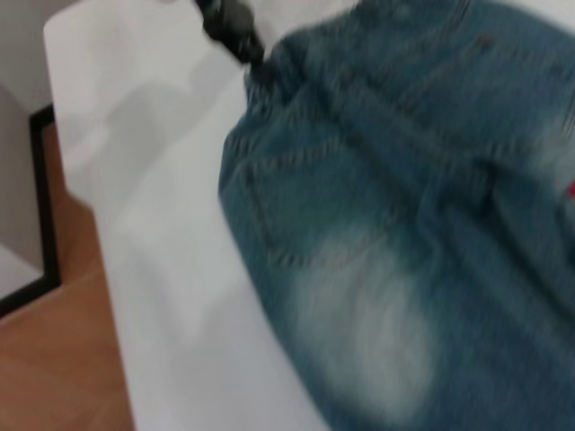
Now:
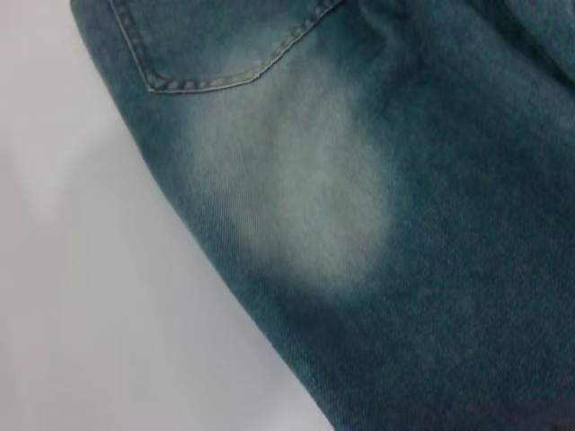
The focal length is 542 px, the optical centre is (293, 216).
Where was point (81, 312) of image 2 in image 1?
[213, 413]
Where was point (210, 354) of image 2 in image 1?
out of view
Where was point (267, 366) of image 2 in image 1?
out of view
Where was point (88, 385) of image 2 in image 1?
out of view
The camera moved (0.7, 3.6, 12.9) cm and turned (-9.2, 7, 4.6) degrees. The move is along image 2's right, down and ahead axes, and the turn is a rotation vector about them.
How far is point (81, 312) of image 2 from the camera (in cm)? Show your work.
Same point in image 1: (213, 413)
Lens distortion: small
Without the rotation = (213, 413) rotated by (9.2, -7, -4.6) degrees = (161, 331)
Disparity in x = 161 - 81 = 80 px
Pixels from centre = 161 - 293 = -132 px
Depth = (focal length × move right - pixels from centre × move ahead) / disparity = (542 × 0.7 - (-132) × 12.9) / 80 = (379.4 - (-1702.8)) / 80 = 2082.2 / 80 = 26.0 cm
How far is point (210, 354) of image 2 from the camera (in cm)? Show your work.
Same point in image 1: out of view, so can't triangulate
Depth ≈ 24.1 cm
